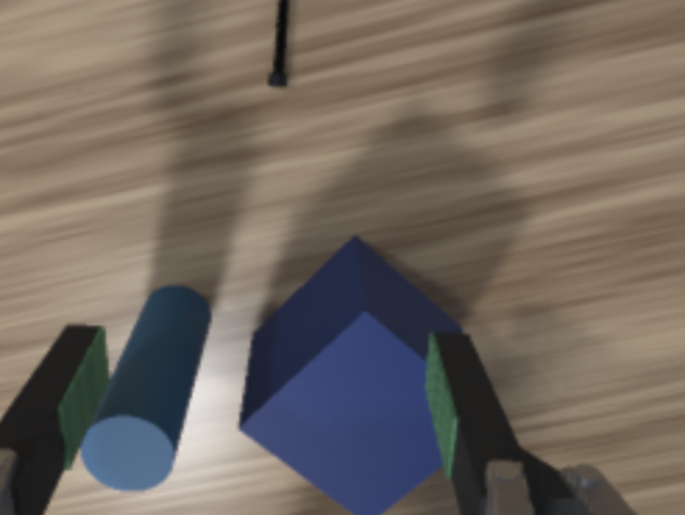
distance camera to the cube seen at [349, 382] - 0.203 meters
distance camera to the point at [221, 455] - 0.278 meters
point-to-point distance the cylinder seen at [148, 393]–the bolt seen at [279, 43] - 0.107 meters
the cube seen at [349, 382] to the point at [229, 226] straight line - 0.070 meters
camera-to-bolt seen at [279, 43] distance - 0.210 meters
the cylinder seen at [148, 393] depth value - 0.191 meters
